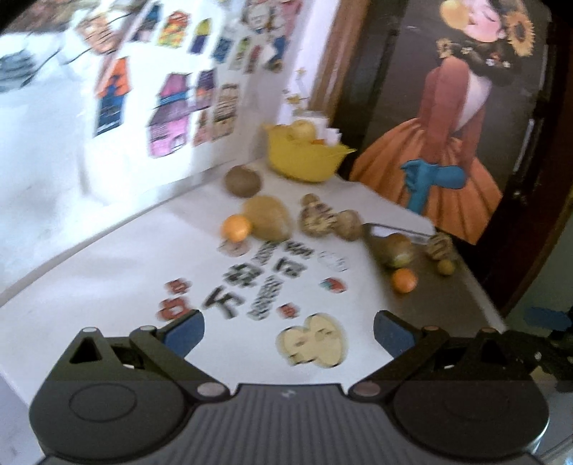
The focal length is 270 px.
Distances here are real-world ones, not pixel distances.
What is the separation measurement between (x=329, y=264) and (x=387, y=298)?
3.44 inches

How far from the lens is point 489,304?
1.064ft

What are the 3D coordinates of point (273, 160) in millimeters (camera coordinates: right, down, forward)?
(-33, -199, 575)

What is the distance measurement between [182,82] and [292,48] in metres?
0.417

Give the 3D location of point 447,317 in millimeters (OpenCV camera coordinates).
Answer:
(216, 93, 306)

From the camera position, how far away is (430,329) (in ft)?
0.303

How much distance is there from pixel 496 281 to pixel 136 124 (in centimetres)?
122.7

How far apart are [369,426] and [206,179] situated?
1.528 ft

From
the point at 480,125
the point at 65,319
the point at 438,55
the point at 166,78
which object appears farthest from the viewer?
the point at 480,125

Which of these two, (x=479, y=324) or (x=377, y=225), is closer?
(x=479, y=324)

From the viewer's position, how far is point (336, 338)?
24.0cm

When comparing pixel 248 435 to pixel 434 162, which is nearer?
pixel 248 435

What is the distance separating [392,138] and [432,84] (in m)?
0.260

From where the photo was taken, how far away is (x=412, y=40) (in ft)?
2.032

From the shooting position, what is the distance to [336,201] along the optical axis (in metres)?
0.556

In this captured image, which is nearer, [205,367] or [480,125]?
[205,367]

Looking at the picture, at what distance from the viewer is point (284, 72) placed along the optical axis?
1.824ft

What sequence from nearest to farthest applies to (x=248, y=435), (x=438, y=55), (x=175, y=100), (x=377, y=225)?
(x=248, y=435)
(x=175, y=100)
(x=377, y=225)
(x=438, y=55)

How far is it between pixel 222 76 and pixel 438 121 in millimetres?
759

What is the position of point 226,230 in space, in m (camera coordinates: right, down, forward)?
(-0.075, -0.023, 0.312)

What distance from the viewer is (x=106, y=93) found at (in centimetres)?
17.7

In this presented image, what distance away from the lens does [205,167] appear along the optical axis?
417 millimetres

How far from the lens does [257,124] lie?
22.24 inches
